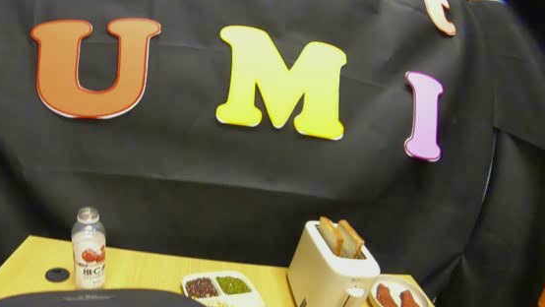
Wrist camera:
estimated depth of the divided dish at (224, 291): 532 millimeters
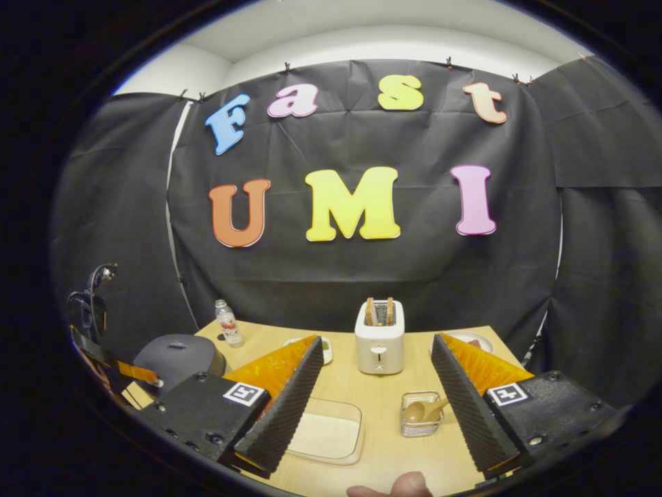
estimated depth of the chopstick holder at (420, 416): 270 millimeters
